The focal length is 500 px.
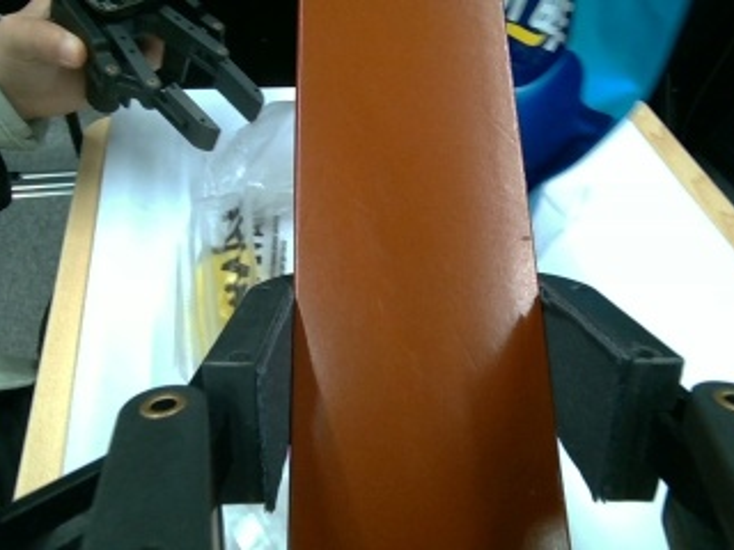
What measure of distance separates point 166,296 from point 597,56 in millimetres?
290

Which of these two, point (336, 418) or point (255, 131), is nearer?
point (336, 418)

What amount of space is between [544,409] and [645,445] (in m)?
0.017

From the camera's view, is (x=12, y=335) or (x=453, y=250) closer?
(x=453, y=250)

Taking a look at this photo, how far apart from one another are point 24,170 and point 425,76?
1.512 metres

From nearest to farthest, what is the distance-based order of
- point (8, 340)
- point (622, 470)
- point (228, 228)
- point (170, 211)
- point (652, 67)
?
point (622, 470)
point (652, 67)
point (228, 228)
point (170, 211)
point (8, 340)

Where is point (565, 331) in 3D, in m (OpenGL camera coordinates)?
(0.033, -0.009, -0.082)

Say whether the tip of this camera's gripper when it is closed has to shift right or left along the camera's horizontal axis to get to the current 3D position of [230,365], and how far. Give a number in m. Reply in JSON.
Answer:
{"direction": "left", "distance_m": 0.028}

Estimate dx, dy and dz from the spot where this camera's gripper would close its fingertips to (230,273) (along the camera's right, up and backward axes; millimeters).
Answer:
(-95, 9, -199)

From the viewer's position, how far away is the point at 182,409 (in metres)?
0.063

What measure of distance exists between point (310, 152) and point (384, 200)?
0.67 inches

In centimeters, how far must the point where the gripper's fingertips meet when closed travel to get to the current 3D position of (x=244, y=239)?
23.4

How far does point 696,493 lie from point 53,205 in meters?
1.451

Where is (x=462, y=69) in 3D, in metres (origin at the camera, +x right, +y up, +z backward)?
(0.019, 0.041, -0.100)

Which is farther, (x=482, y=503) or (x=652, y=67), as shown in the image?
(x=652, y=67)

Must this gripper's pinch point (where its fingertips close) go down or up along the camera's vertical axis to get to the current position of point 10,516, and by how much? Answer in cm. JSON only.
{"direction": "down", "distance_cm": 1.9}

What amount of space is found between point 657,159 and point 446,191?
0.477 metres

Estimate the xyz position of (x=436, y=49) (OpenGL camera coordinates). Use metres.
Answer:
(0.014, 0.046, -0.101)

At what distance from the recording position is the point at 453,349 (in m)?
0.086

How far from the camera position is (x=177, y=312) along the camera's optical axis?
334mm

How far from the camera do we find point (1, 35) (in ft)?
1.002

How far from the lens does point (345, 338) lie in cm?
8.7

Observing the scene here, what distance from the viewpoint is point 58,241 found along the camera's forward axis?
3.859 ft

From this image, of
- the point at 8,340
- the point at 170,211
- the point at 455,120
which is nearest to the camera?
the point at 455,120

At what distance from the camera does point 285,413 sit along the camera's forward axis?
8.1 centimetres

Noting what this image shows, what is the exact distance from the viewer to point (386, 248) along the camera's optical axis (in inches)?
3.57

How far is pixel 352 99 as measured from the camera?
9.8 centimetres
